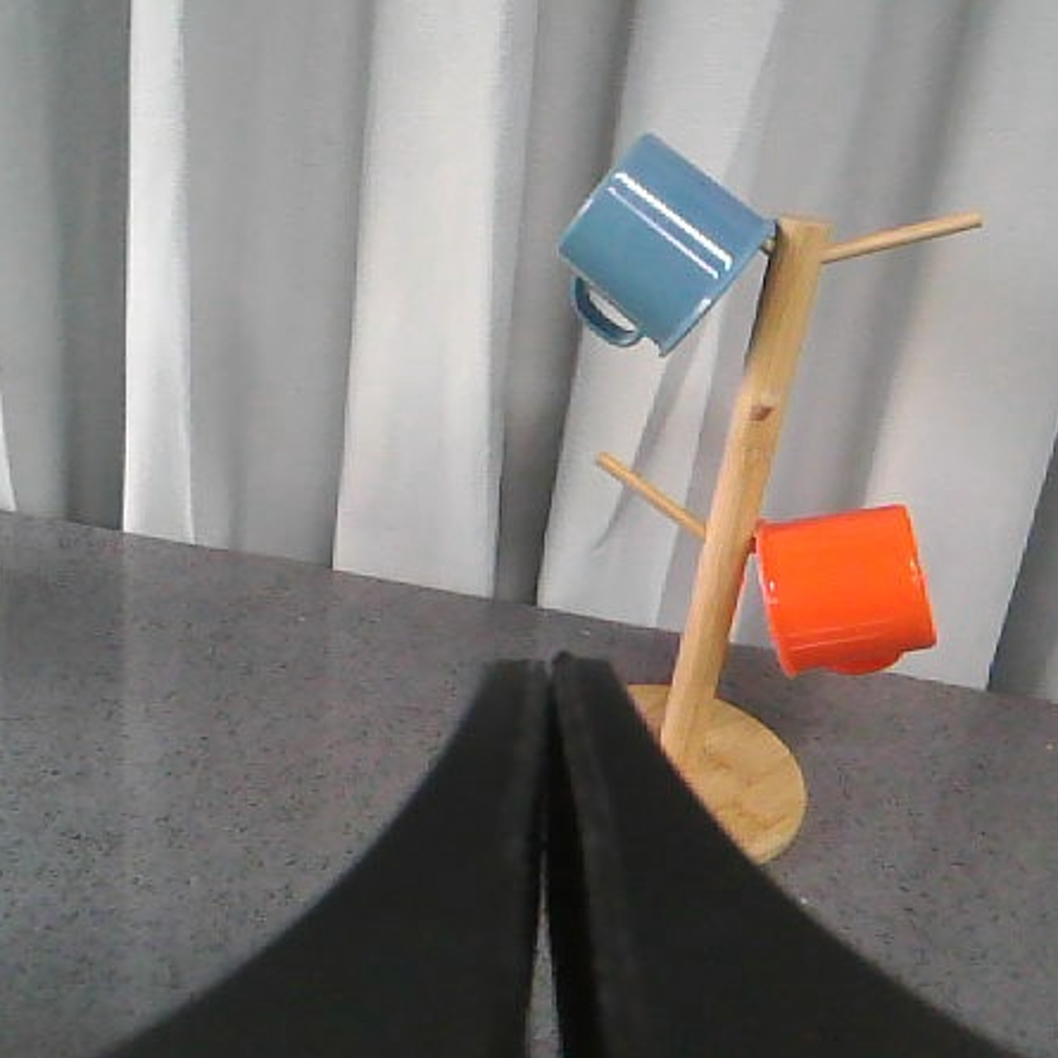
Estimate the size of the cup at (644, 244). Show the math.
Physical size ≈ 6.6 cm
Opposite edges: (587, 199), (713, 300)
Apparent size = √((713 − 587)² + (300 − 199)²) = 161 px
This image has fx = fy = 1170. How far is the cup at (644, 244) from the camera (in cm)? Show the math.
Depth = focal length × physical size / apparent size = 1170 × 6.6 / 161 = 48.0 cm
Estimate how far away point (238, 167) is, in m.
0.662
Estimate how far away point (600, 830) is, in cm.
8.1
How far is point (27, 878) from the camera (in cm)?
48.4
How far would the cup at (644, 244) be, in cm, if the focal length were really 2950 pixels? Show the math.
Depth = focal length × physical size / apparent size = 2950 × 6.6 / 161 = 120.9 cm
